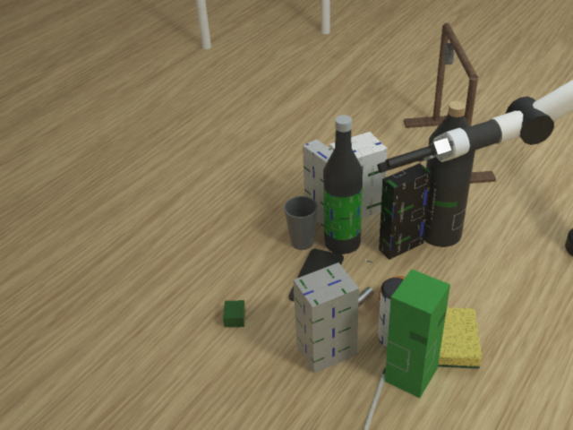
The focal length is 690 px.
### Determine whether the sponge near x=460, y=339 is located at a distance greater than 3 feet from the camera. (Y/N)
Y

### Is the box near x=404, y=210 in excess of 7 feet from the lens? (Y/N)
N

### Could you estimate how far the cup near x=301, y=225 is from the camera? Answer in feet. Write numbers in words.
five feet

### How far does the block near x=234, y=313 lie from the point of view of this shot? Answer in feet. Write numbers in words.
four feet

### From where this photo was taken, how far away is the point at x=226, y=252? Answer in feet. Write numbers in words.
five feet

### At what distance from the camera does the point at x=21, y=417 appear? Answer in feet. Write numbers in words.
four feet

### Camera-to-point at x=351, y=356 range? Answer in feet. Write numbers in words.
four feet

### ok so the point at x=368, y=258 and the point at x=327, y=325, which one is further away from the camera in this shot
the point at x=368, y=258

